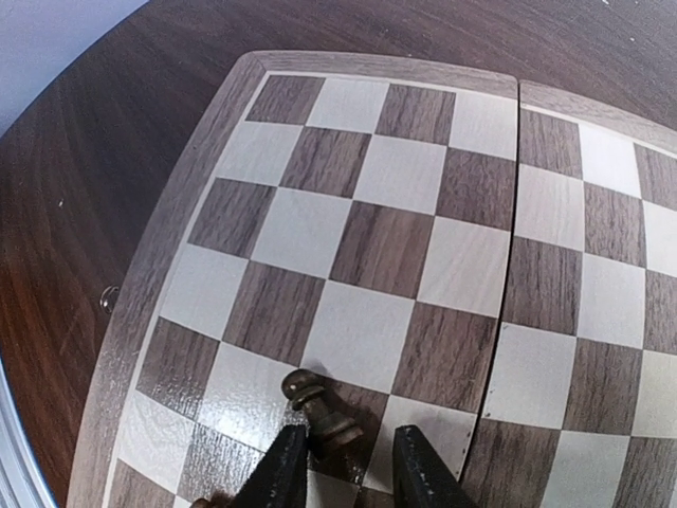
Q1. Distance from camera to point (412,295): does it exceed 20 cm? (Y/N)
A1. N

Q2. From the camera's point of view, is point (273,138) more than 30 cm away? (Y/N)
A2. N

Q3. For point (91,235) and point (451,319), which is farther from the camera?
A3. point (91,235)

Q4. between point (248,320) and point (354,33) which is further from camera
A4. point (354,33)

